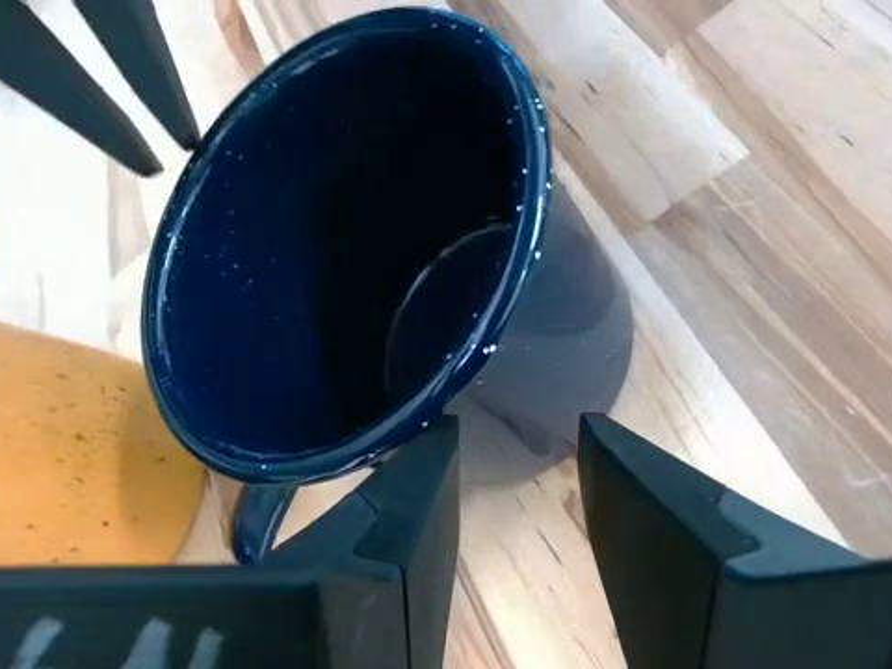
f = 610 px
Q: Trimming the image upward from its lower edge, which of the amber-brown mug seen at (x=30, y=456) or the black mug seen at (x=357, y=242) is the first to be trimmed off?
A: the amber-brown mug
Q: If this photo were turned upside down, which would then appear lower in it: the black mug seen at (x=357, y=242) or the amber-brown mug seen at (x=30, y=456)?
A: the black mug
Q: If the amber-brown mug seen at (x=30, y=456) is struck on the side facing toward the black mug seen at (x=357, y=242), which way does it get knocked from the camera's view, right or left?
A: left
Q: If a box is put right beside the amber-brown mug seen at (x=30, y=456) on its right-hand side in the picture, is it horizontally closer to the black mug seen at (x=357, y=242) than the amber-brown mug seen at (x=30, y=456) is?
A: yes
